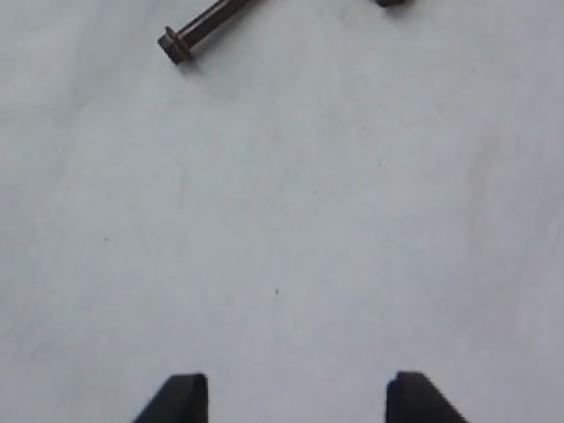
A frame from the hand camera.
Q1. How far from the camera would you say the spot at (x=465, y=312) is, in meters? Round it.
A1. 0.29

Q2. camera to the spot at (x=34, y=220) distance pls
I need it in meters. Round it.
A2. 0.36

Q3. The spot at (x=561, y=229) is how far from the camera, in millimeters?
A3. 285

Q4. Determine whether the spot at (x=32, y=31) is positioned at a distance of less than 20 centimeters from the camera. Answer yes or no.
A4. no

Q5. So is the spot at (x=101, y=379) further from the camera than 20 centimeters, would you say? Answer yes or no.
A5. yes

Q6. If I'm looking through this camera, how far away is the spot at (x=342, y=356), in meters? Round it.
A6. 0.30

